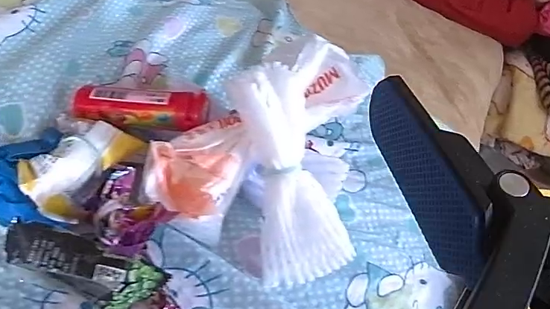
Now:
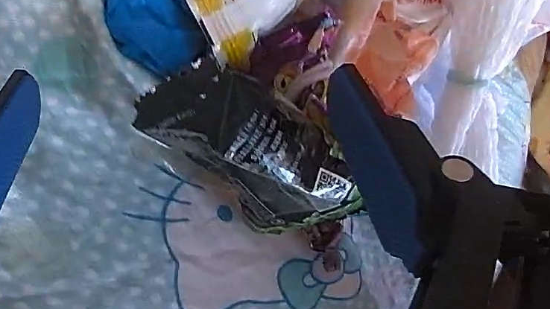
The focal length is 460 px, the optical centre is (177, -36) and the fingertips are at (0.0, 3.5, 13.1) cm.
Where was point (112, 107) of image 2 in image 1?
[0, 256]
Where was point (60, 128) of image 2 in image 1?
out of view
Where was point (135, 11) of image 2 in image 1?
out of view
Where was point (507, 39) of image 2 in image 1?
[289, 133]
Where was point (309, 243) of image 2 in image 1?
out of view
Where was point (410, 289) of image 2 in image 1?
out of view
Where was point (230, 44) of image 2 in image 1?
[49, 204]
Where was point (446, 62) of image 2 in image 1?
[253, 164]
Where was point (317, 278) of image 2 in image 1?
out of view
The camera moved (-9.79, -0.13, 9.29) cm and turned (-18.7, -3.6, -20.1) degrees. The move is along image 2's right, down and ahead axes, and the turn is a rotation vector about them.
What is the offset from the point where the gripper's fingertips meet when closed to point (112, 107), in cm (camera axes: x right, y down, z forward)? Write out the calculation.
In image 1: (0, 256)
Lens distortion: too large to triangulate
Depth by eye ≈ 14.7 cm
Right of the camera ≈ -2.2 cm
Down from the camera ≈ 4.8 cm
From the fingertips = (right, down, depth) - fingertips = (-2.2, 4.8, 14.7) - (0.0, 3.5, 13.1) = (-2.2, 1.3, 1.6) cm
Between the fingers? maybe
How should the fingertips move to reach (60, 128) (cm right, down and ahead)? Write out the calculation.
In image 1: out of view, so can't triangulate
Depth by eye ≈ 13.3 cm
Right of the camera ≈ -3.6 cm
Down from the camera ≈ 5.1 cm
From the fingertips = (right, down, depth) - fingertips = (-3.6, 5.1, 13.3) - (0.0, 3.5, 13.1) = (-3.6, 1.6, 0.2) cm
Between the fingers? maybe
